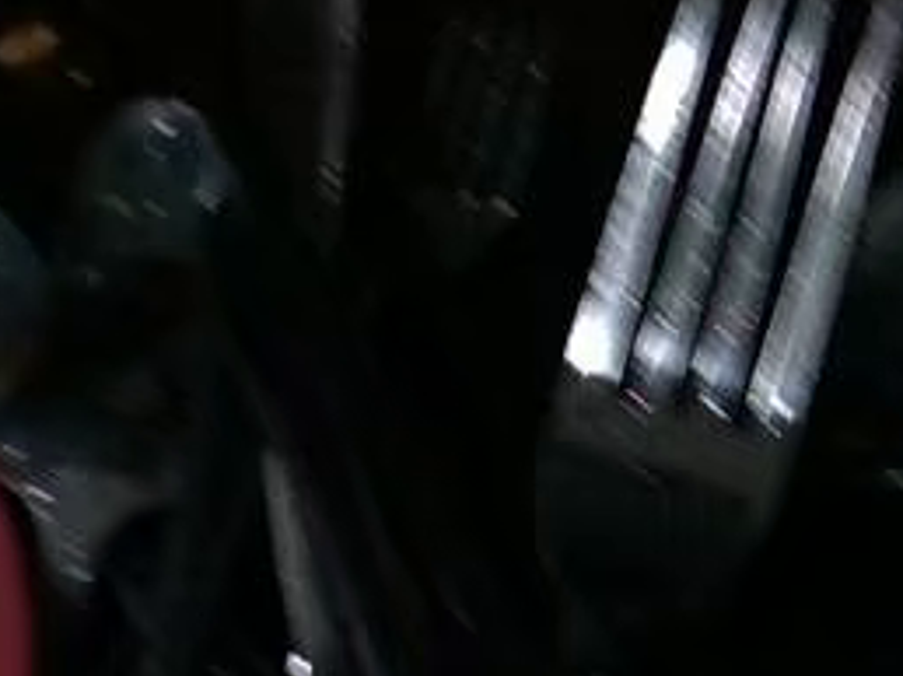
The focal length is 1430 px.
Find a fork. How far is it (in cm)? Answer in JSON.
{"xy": [719, 264], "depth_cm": 13.4}
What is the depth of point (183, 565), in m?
0.18
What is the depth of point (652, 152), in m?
0.14
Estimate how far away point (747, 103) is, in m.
0.14
